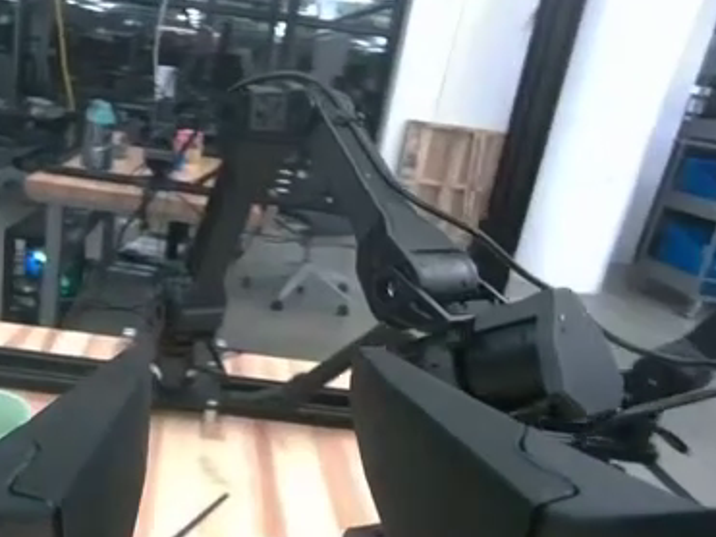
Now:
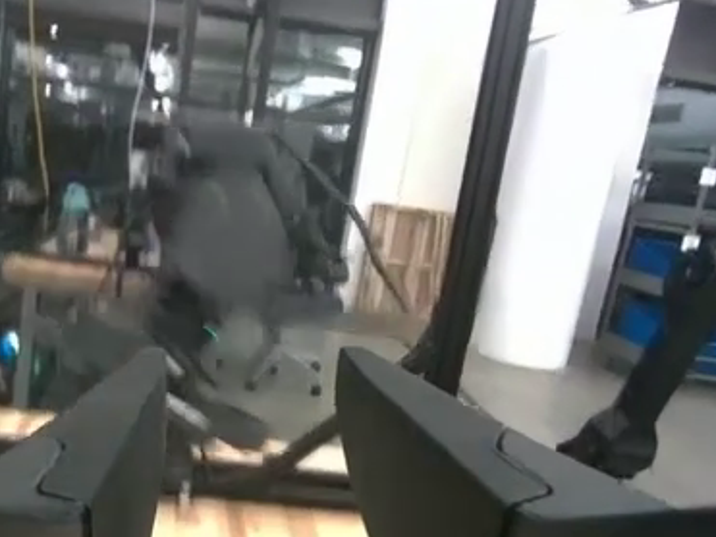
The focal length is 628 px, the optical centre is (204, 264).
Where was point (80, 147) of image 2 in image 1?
[104, 61]
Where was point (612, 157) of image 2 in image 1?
[668, 71]
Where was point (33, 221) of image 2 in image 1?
[58, 137]
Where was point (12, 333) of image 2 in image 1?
[38, 251]
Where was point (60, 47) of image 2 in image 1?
out of view
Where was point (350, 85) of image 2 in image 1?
out of view
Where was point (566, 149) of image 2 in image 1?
[619, 63]
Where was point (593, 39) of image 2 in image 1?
out of view
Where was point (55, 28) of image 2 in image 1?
out of view
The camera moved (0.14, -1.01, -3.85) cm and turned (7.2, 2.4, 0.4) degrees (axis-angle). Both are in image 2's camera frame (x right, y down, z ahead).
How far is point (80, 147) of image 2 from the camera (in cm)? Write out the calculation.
Same point in image 1: (104, 61)
Lens distortion: small
Corrected for the turn = (104, 61) rotated by (-7.2, -2.4, -0.4) degrees = (79, 145)
Parallax in y = 145 − 147 = -2 px, too small to triangulate
Depth by eye ≈ 425.1 cm
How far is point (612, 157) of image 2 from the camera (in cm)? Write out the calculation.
Same point in image 1: (668, 71)
Lens distortion: too large to triangulate
Depth by eye ≈ 373.9 cm
